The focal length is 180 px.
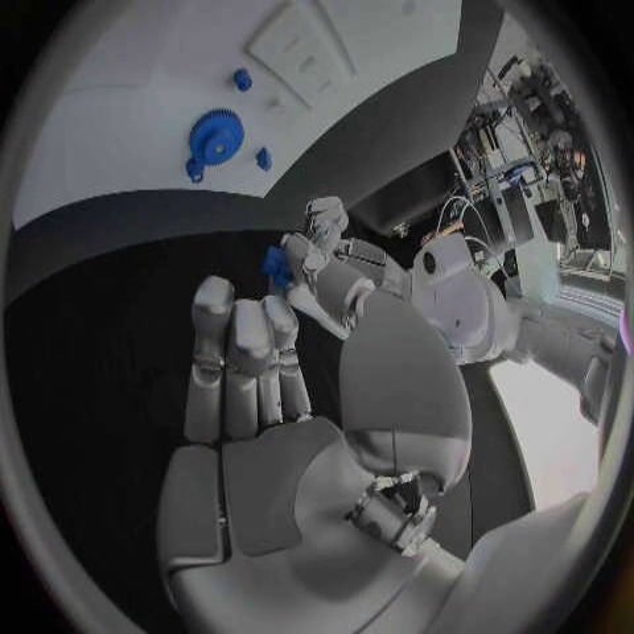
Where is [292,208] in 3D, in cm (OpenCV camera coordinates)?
(-5.1, -23.0, 43.7)

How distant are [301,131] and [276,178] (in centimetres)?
9.5

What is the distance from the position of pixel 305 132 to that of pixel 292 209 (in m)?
0.244

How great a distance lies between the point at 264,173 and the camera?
0.252 m

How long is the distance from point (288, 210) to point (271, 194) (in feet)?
0.374

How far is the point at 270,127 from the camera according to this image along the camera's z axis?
17.1 cm

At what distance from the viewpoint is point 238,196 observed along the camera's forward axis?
276 millimetres

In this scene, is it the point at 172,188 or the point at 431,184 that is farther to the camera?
the point at 431,184

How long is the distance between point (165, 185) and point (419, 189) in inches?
58.71

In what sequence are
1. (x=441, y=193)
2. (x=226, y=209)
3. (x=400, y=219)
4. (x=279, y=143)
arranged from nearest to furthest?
(x=279, y=143), (x=226, y=209), (x=441, y=193), (x=400, y=219)

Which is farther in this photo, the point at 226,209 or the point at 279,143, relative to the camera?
the point at 226,209

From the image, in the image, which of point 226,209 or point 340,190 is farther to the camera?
point 340,190

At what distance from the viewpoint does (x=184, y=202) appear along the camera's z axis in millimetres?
206

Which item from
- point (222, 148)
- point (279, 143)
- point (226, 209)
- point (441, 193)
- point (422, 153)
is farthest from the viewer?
point (441, 193)

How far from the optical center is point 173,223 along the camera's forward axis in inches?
8.98

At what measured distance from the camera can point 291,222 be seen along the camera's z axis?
52.2 centimetres

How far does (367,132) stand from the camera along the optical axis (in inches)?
10.13

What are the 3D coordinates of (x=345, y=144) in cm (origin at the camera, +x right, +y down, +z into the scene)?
(6.3, -25.9, 27.3)

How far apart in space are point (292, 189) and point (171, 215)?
0.246 metres

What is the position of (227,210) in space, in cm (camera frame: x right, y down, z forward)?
(-16.1, -16.3, 29.7)

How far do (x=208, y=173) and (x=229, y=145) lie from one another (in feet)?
0.202

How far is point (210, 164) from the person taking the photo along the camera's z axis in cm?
15.5

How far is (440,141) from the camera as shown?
0.342 metres
